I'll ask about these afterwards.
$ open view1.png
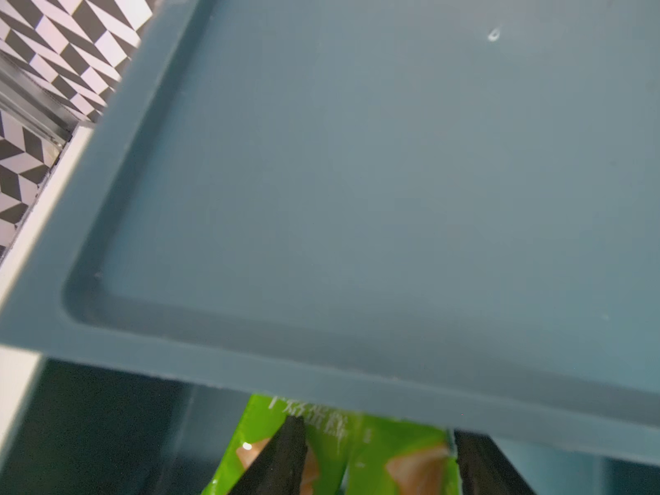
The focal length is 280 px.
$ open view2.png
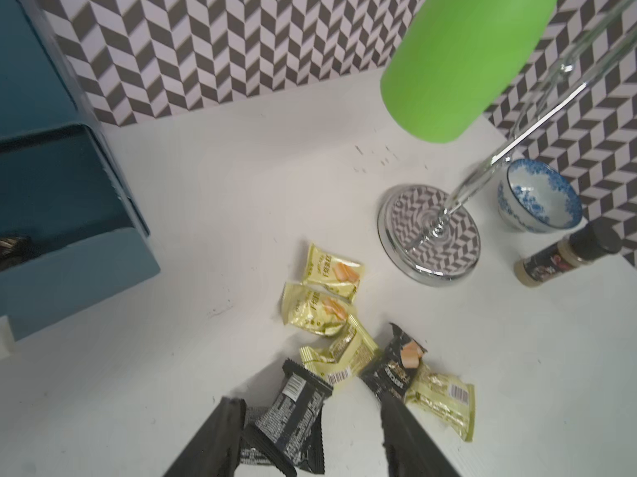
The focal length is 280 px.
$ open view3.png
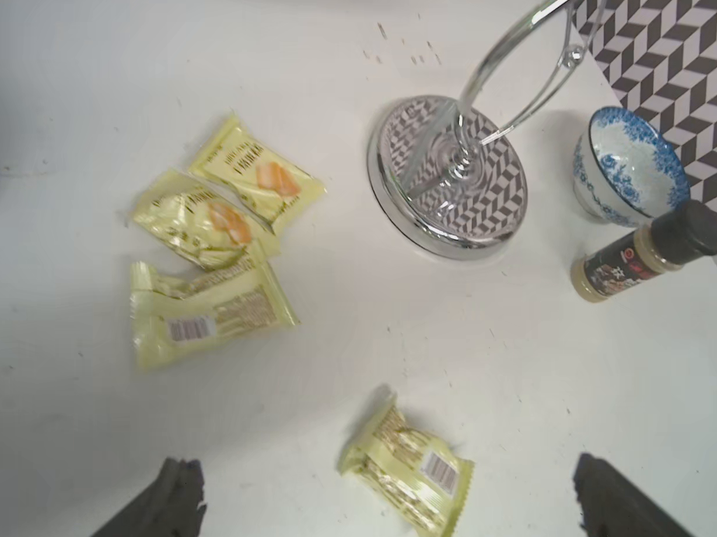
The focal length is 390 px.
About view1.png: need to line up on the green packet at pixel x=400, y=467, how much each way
0.5in to the right, 0.1in down
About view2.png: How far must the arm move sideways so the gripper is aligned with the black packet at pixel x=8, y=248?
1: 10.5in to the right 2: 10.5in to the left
2
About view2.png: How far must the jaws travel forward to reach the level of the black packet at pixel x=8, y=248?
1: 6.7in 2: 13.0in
1
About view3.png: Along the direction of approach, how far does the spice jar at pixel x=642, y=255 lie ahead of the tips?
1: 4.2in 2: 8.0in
2
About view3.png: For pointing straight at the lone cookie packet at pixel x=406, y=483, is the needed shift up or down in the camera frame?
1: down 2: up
1
